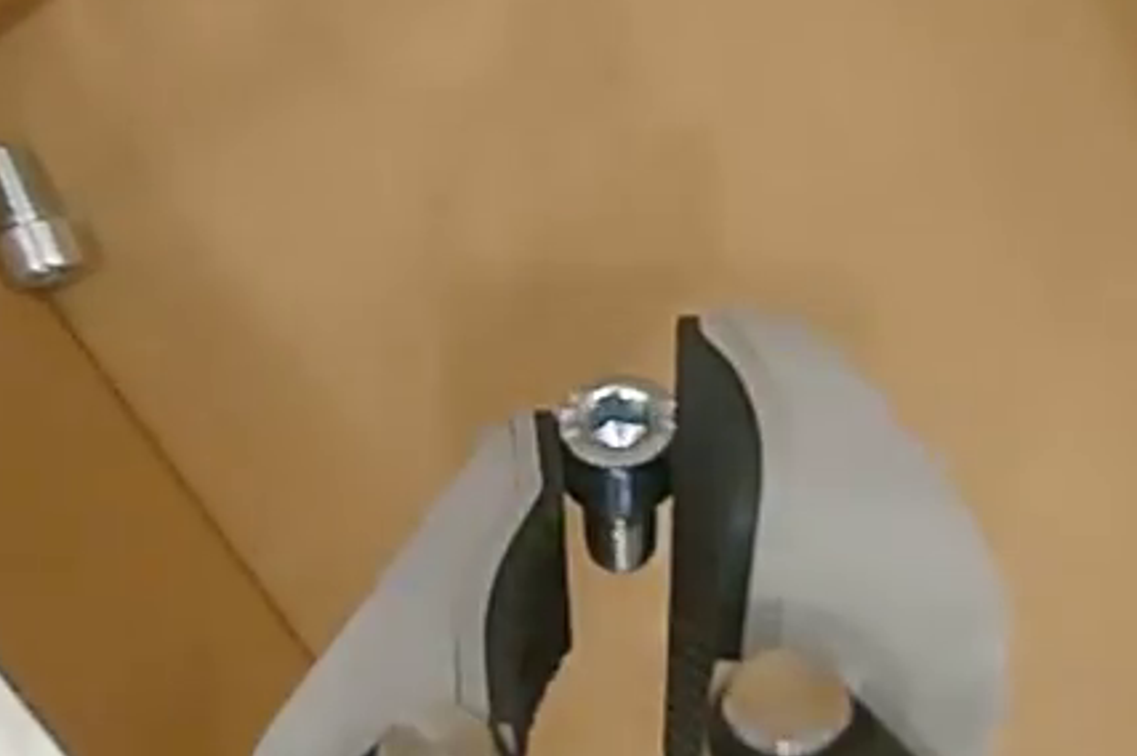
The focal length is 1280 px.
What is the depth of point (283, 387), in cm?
20.8
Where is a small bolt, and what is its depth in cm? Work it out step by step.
Pixel: (621, 515)
Edge pixels: (611, 381), (611, 573)
Span in the image = 573 - 381 = 192 px
True span ≈ 1.9 cm
Distance = focal length * true span / span in the image = 1280 * 1.9 / 192 = 12.7 cm
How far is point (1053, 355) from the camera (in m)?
0.214
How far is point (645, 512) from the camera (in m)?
0.122
